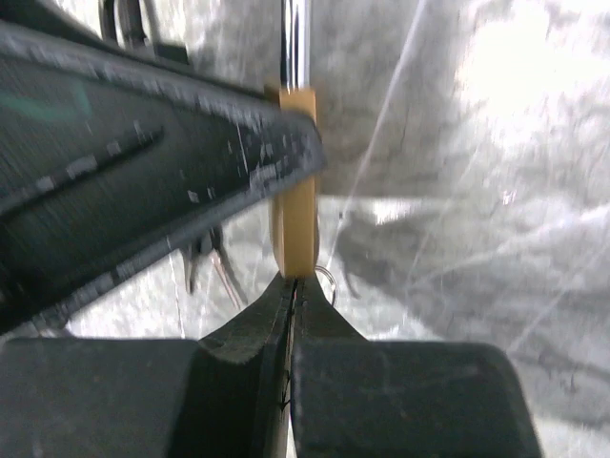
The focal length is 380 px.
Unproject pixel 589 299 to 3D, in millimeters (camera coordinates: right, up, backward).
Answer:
(77, -20, -103)

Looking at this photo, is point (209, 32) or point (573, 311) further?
point (209, 32)

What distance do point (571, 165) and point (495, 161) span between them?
1.9 centimetres

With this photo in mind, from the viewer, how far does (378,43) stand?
0.125 m

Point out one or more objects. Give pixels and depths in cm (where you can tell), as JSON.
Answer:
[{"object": "spare keys", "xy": [216, 265], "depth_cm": 22.1}, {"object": "key ring", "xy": [329, 282]}]

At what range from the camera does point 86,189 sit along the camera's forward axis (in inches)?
3.11

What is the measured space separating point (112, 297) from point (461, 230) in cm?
35.3

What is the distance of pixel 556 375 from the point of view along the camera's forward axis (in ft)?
0.374

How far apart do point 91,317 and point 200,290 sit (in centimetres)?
27.6

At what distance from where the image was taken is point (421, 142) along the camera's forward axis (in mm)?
124

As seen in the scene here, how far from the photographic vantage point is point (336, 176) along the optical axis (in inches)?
5.89

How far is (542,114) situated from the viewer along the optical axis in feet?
0.327

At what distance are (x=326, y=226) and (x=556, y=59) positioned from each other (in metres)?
0.096

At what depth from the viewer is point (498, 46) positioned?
102mm

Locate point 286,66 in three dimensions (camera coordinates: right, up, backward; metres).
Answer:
(-0.006, 0.038, -0.088)

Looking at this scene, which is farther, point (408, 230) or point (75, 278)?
point (408, 230)

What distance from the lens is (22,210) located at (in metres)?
0.077

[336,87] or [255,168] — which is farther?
[336,87]
